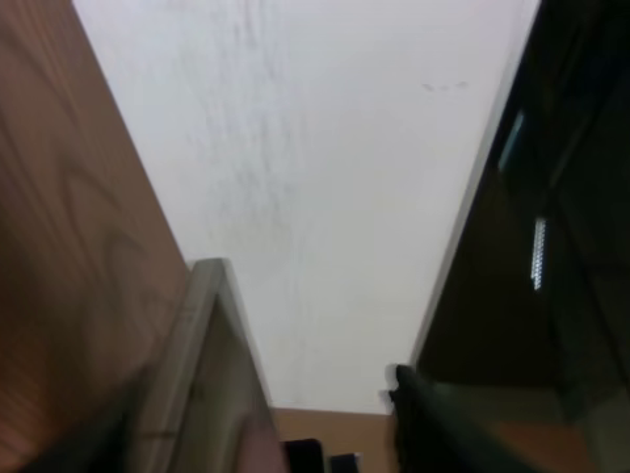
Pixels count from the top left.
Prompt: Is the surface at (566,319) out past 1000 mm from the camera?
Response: yep

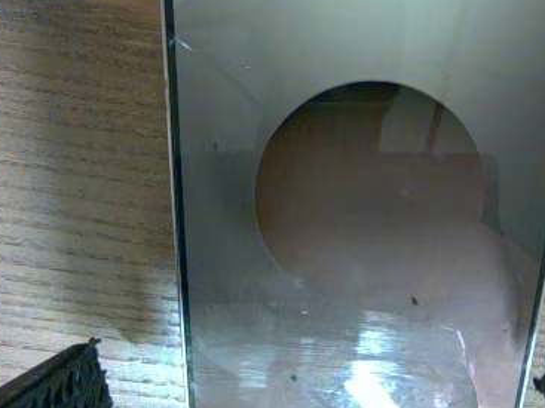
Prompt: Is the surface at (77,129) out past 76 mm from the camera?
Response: yep

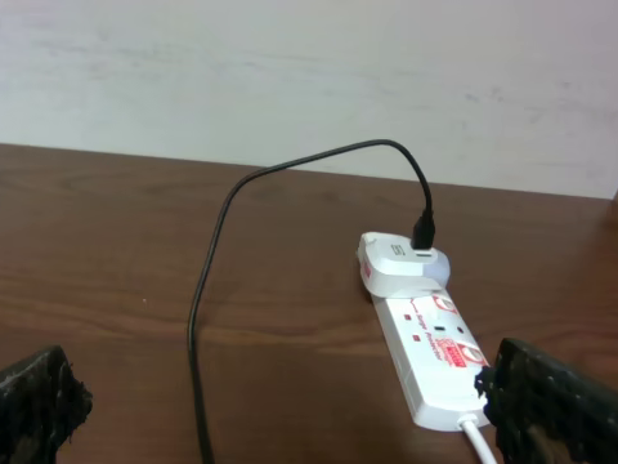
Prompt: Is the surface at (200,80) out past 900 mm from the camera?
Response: nope

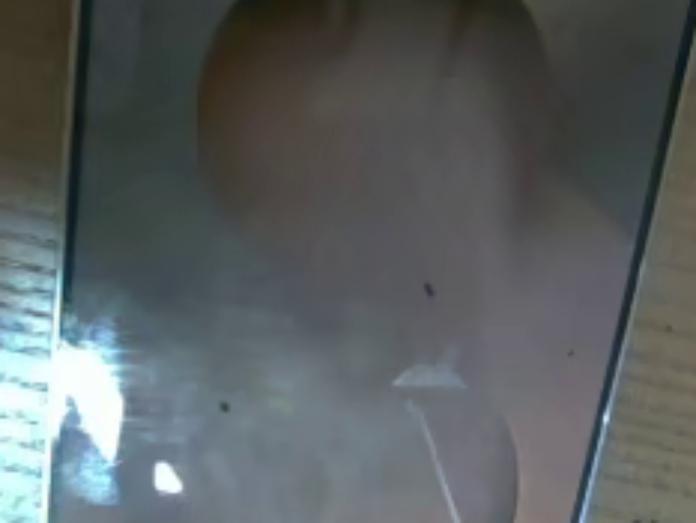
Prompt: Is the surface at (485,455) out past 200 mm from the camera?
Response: nope

